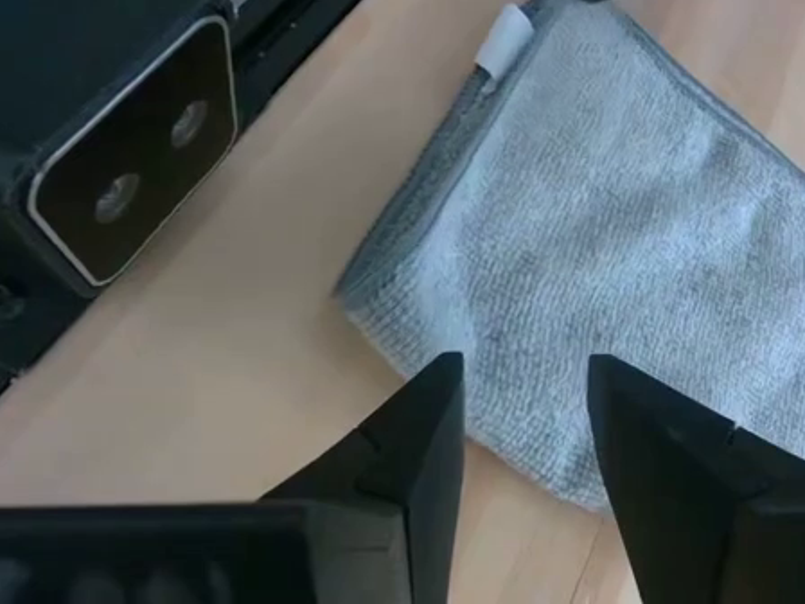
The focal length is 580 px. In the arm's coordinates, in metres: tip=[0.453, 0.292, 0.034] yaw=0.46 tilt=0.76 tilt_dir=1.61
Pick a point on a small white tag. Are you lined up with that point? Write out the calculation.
Small white tag: at (511, 35)
Spot straight below the gripper: (489, 399)
Error right in the picture ~ 0.004 m
Error up in the picture ~ 0.101 m
Picture right, in the arm's axes = (cos(yaw), sin(yaw)) = (cos(0.46), sin(0.46)) = (0.896, 0.444)
Picture up, in the arm's axes = (-sin(yaw), cos(yaw)) = (-0.444, 0.896)
Move = error right * picture right + error up * picture up = 0.004 * (0.896, 0.444) + 0.101 * (-0.444, 0.896) = (-0.041, 0.092) m
New position = tip + move = (0.453, 0.292) + (-0.041, 0.092) = (0.412, 0.384) m
Length of the move = sqrt((-0.041)**2 + 0.092**2) = 0.101 m
Lined up (within 0.02 m)? 0.101 >= 0.02, so no
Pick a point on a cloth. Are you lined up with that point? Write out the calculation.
Cloth: at (602, 225)
Spot straight below the gripper: (489, 399)
Error right in the picture ~ 0.033 m
Error up in the picture ~ 0.048 m
Picture right, in the arm's axes = (cos(yaw), sin(yaw)) = (cos(0.46), sin(0.46)) = (0.896, 0.444)
Picture up, in the arm's axes = (-sin(yaw), cos(yaw)) = (-0.444, 0.896)
Move = error right * picture right + error up * picture up = 0.033 * (0.896, 0.444) + 0.048 * (-0.444, 0.896) = (0.008, 0.058) m
New position = tip + move = (0.453, 0.292) + (0.008, 0.058) = (0.461, 0.350) m
Length of the move = sqrt(0.008**2 + 0.058**2) = 0.059 m
Lined up (within 0.02 m)? 0.059 >= 0.02, so no
